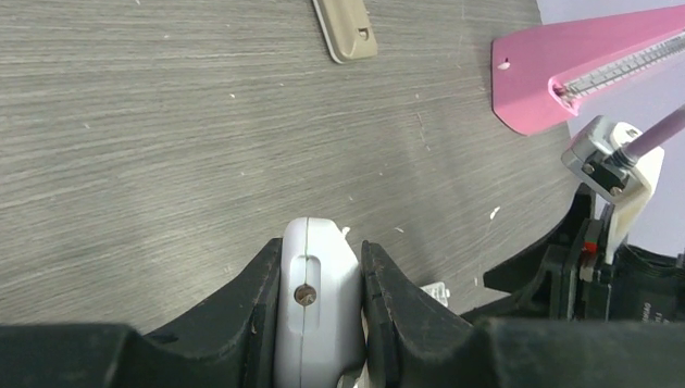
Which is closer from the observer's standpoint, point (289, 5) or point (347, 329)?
point (347, 329)

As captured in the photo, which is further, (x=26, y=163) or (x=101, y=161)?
(x=101, y=161)

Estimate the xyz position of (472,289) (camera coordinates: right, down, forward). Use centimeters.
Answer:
(13.0, 9.6, 47.2)

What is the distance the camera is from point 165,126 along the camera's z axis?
0.276 metres

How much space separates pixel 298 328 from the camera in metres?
0.102

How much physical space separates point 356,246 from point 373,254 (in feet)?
0.801

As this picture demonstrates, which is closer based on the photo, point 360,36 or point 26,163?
point 26,163

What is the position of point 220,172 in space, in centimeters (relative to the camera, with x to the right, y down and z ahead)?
(-7.8, -1.4, 29.6)

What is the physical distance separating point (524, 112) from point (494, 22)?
0.443 ft

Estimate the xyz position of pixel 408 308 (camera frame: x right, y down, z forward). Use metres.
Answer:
(0.012, 0.022, 0.090)

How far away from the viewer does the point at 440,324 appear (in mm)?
81

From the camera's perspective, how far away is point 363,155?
0.391 metres

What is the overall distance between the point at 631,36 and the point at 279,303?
515 mm

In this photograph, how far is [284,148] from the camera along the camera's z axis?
335 millimetres

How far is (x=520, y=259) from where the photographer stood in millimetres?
379

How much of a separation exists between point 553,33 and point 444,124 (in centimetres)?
18.4

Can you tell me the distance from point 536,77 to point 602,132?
11.45 inches

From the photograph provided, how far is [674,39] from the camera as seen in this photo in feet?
1.511

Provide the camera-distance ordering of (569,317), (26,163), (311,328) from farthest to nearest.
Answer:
(569,317)
(26,163)
(311,328)

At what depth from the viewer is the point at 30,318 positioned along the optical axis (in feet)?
0.703

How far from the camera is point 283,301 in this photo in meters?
0.107

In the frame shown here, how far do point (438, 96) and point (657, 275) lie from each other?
10.60 inches

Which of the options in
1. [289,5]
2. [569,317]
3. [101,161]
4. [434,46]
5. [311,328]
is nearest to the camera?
[311,328]
